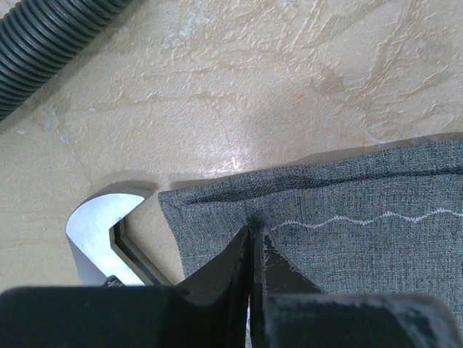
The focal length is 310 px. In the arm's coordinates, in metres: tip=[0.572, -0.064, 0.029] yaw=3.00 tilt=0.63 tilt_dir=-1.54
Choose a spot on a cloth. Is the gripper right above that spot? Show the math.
Cloth: pixel (439, 219)
Going straight down, the gripper lands at: (258, 223)
Error right in the picture ≈ 0.086 m
Error up in the picture ≈ 0.007 m
Picture right, in the arm's axes = (cos(yaw), sin(yaw)) = (cos(3.00), sin(3.00)) = (-0.990, 0.141)
Picture up, in the arm's axes = (-sin(yaw), cos(yaw)) = (-0.141, -0.990)
Move = error right × picture right + error up × picture up = 0.086 × (-0.990, 0.141) + 0.007 × (-0.141, -0.990) = (-0.086, 0.005) m
Goal = tip + move = (0.572, -0.064) + (-0.086, 0.005) = (0.486, -0.059) m
Length of the move = √((-0.086)² + 0.005²) = 0.086 m
Lined up (within 0.02 m)? 0.086 ≥ 0.02, so no
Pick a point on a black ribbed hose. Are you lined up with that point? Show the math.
Black ribbed hose: pixel (47, 28)
Going straight down, the gripper lands at: (258, 223)
Error right in the picture ≈ -0.079 m
Error up in the picture ≈ 0.087 m
Picture right, in the arm's axes = (cos(yaw), sin(yaw)) = (cos(3.00), sin(3.00)) = (-0.990, 0.141)
Picture up, in the arm's axes = (-sin(yaw), cos(yaw)) = (-0.141, -0.990)
Move = error right × picture right + error up × picture up = -0.079 × (-0.990, 0.141) + 0.087 × (-0.141, -0.990) = (0.066, -0.097) m
Goal = tip + move = (0.572, -0.064) + (0.066, -0.097) = (0.638, -0.161) m
Length of the move = √(0.066² + (-0.097)²) = 0.117 m
Lined up (within 0.02 m)? 0.117 ≥ 0.02, so no
